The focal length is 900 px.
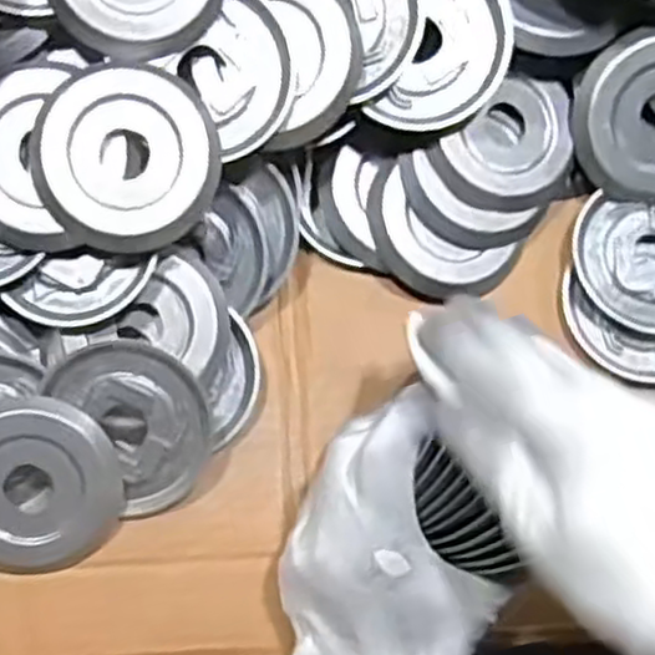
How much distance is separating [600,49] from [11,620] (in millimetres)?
408

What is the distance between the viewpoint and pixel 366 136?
468 millimetres

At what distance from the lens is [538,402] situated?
1.190 ft

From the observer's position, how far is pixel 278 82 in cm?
44.0

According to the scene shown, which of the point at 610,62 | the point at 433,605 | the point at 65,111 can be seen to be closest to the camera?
the point at 433,605

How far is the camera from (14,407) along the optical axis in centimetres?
41.4

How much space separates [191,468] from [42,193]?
0.15m

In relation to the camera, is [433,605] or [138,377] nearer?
[433,605]

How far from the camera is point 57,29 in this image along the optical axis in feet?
1.41

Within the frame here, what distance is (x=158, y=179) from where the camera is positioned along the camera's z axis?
1.376 feet

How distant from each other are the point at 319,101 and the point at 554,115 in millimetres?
129

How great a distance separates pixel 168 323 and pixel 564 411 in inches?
7.43

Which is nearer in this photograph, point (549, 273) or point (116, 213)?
point (116, 213)

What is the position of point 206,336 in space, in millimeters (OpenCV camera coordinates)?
(-59, 5, 435)

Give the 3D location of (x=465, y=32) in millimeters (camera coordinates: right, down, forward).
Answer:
(66, -143, 468)

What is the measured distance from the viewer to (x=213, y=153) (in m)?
0.43

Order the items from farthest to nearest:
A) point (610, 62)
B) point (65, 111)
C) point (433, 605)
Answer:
point (610, 62) > point (65, 111) > point (433, 605)

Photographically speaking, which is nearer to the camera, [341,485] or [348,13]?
[341,485]

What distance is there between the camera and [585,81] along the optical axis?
0.49 meters

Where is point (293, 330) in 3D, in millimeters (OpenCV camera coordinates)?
(-18, 2, 473)

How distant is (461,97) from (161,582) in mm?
280

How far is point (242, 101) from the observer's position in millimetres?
438

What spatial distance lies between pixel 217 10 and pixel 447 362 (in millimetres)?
196
